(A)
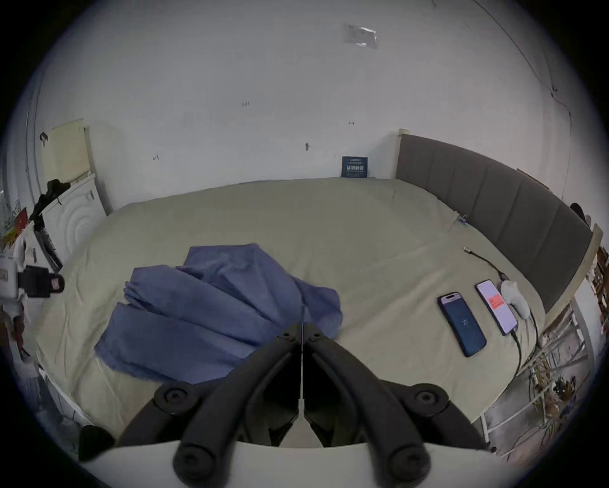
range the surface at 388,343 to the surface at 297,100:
43.9in
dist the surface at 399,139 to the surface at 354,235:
35.4in
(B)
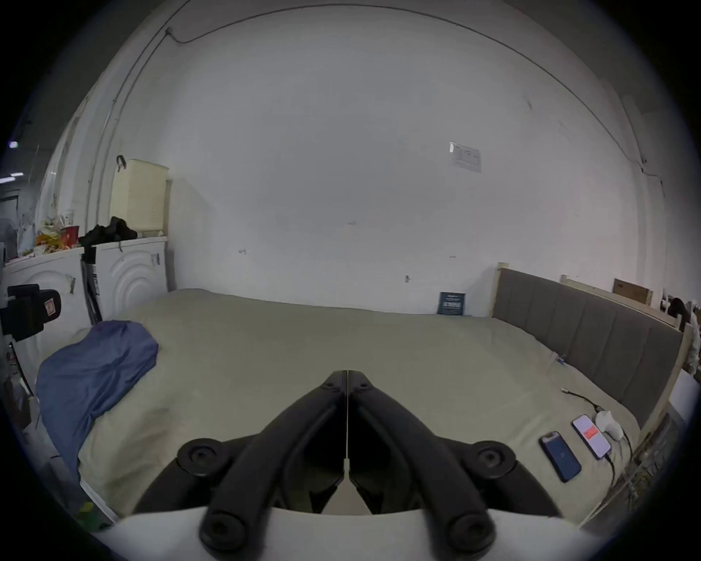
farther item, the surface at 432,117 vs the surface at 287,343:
the surface at 432,117
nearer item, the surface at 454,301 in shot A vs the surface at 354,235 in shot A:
the surface at 454,301 in shot A
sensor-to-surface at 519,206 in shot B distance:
40.9in
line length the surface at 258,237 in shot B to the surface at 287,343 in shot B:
28.2in
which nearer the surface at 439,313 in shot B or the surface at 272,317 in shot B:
the surface at 272,317 in shot B
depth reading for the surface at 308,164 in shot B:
40.6in
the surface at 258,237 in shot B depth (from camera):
43.9in
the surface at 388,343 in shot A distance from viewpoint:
9.9in
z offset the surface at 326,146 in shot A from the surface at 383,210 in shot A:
13.7in
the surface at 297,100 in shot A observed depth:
31.0in
